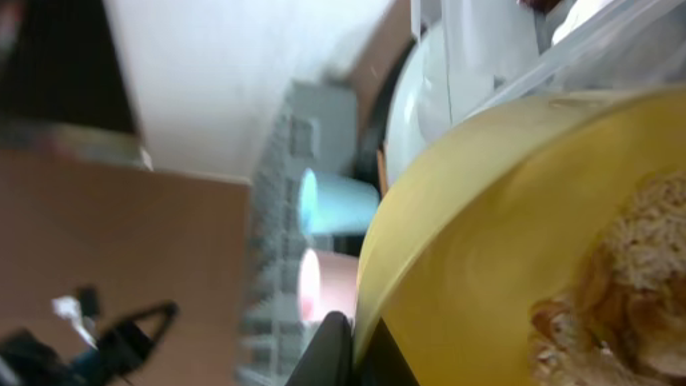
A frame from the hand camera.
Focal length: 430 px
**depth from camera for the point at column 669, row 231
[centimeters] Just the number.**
11.1

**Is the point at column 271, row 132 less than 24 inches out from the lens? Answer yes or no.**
no

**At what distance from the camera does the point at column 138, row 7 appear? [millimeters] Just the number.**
624

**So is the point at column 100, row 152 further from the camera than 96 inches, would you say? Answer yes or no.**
no

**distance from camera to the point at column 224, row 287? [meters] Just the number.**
1.190

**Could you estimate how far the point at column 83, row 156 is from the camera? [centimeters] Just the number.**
116.9

